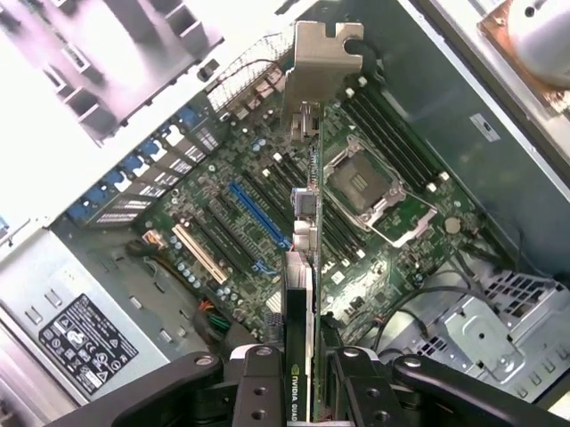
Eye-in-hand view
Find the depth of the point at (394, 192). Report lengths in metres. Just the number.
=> 0.418
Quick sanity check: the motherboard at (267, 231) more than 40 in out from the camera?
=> nope
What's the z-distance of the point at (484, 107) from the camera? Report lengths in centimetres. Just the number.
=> 28.1
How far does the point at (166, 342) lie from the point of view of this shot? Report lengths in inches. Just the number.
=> 11.4
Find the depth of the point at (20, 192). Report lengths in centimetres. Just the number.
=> 42.7
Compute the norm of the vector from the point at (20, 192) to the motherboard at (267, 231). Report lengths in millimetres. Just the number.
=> 309
